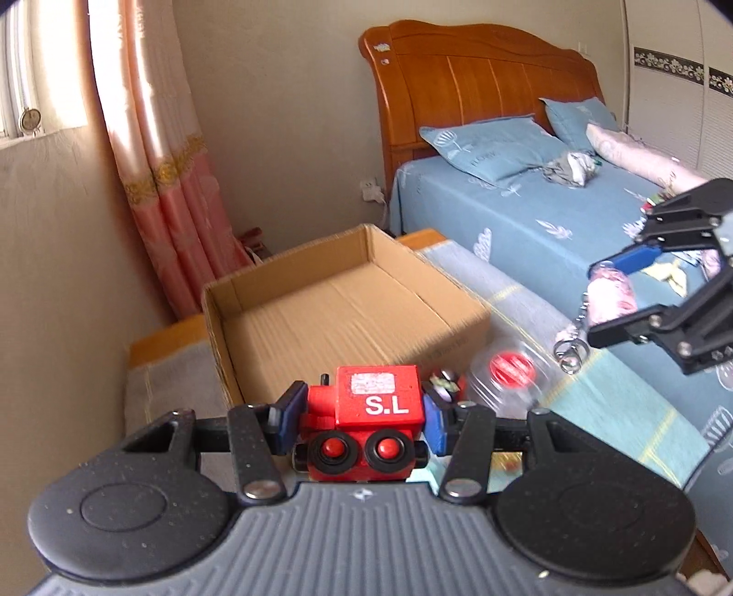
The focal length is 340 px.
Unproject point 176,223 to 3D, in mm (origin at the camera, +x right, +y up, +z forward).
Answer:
(-386, 175, 619)

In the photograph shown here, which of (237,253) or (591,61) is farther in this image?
(591,61)

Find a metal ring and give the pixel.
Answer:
(568,355)

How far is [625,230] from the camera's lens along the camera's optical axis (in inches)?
29.45

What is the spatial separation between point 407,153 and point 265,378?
1208 millimetres

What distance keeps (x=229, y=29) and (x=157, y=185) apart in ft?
2.792

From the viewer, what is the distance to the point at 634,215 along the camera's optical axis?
81.8 cm

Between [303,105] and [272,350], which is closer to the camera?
[272,350]

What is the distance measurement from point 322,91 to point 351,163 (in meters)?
0.353

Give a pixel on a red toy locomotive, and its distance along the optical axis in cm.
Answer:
[373,420], 11.7 cm

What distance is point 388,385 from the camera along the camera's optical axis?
0.131 metres

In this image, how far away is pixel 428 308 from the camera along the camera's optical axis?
410 mm

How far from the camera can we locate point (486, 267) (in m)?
0.498

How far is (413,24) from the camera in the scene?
105.7 centimetres

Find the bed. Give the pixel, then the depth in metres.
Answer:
[527, 216], 0.853 metres

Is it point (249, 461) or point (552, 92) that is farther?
point (552, 92)

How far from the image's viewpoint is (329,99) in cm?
120.6

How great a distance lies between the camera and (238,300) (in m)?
0.438

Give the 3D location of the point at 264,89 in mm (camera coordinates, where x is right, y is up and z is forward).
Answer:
(-377, 837, 1079)

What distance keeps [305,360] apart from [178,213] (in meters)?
0.473
